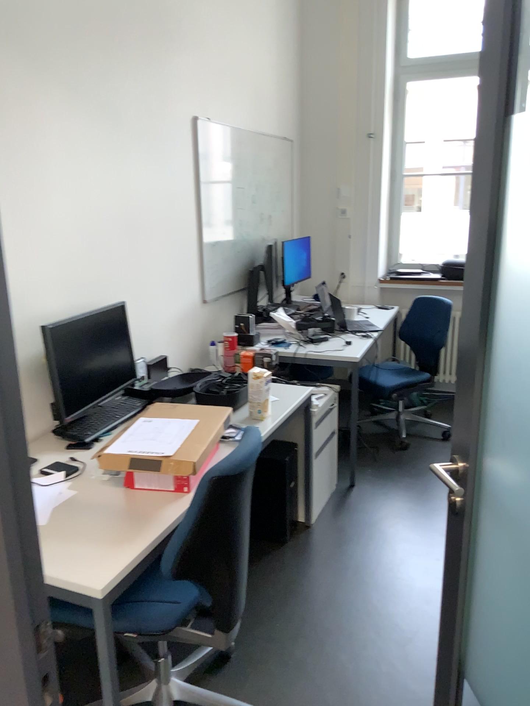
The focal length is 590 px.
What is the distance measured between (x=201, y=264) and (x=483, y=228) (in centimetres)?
232

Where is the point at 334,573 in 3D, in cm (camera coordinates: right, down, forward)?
(31, 100, 256)

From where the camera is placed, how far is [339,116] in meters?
4.55

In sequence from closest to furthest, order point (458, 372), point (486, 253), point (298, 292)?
point (486, 253), point (458, 372), point (298, 292)

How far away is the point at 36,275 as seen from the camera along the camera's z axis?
2.19 meters

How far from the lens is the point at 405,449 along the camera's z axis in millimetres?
3848

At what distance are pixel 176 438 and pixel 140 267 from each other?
1.18 meters

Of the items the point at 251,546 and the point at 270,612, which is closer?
the point at 270,612

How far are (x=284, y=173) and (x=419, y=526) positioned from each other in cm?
270

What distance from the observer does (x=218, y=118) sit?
336 cm

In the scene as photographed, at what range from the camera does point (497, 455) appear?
1209mm

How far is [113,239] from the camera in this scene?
2.59 metres

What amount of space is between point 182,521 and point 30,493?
1.01 meters

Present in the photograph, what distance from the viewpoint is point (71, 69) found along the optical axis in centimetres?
225

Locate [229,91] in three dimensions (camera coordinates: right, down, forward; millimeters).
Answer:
(-205, -1500, 3457)

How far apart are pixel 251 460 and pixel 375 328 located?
98.6 inches

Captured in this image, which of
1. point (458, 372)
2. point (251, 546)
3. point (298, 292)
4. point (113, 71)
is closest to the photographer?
point (458, 372)

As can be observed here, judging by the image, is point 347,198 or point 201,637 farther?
point 347,198

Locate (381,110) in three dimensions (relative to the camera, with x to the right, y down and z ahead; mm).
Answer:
(907, -1820, 4539)

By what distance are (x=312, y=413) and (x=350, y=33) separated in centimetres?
308

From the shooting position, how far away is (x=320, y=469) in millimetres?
3033

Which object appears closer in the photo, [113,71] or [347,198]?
[113,71]

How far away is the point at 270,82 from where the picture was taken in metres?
4.02
